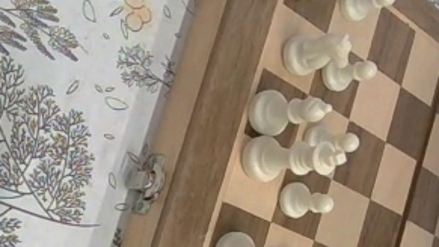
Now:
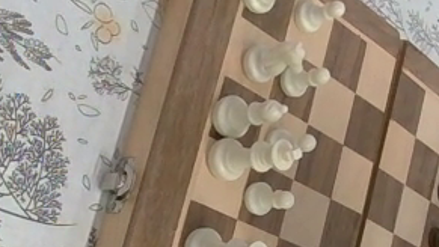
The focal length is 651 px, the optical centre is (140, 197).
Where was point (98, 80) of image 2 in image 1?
[127, 71]
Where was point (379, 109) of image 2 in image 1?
[425, 103]
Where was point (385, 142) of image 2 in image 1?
[429, 139]
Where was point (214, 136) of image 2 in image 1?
[250, 133]
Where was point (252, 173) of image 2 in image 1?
[289, 174]
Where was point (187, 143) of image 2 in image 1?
[221, 141]
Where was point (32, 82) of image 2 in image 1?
[57, 73]
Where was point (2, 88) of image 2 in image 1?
[24, 79]
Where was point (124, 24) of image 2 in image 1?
[156, 11]
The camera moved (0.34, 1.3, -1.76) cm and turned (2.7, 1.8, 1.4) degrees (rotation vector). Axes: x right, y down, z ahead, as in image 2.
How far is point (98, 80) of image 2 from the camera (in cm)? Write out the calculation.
Match in image 1: (127, 71)
Lens distortion: small
With the camera's turn undone = (127, 71) rotated by (-2.7, -1.8, -1.4) degrees = (104, 103)
Disparity in y = 103 - 80 = 23 px
Pixels from centre = 103 - 197 = -94 px
Depth = (focal length * move down - pixels from centre * move ahead) / disparity = (651 * 1.3 - (-94) * (-1.76)) / 23 = (846.3 - 165.44) / 23 = 680.86 / 23 = 29.6 cm
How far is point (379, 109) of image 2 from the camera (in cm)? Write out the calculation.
Match in image 1: (425, 103)
Lens distortion: small
With the camera's turn undone = (425, 103) rotated by (-2.7, -1.8, -1.4) degrees = (397, 129)
Disparity in y = 129 - 109 = 20 px
Pixels from centre = 129 - 197 = -68 px
Depth = (focal length * move down - pixels from centre * move ahead) / disparity = (651 * 1.3 - (-68) * (-1.76)) / 20 = (846.3 - 119.68) / 20 = 726.62 / 20 = 36.3 cm
